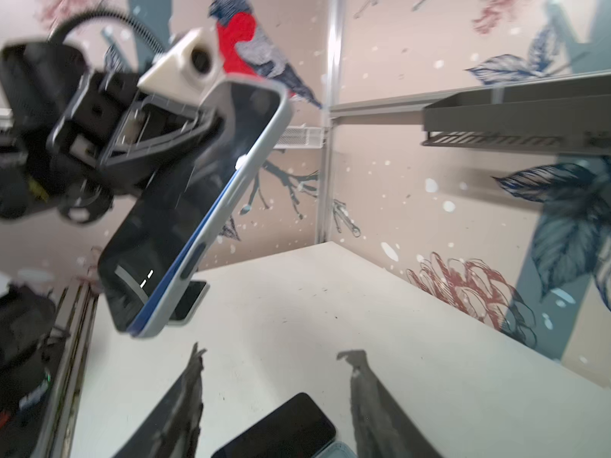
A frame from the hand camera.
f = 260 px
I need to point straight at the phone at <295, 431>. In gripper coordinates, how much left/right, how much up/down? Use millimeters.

right 25, then down 277

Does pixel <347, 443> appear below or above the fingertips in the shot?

below

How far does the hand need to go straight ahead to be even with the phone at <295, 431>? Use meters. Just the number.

0.118

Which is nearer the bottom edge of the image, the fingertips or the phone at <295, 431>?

the phone at <295, 431>

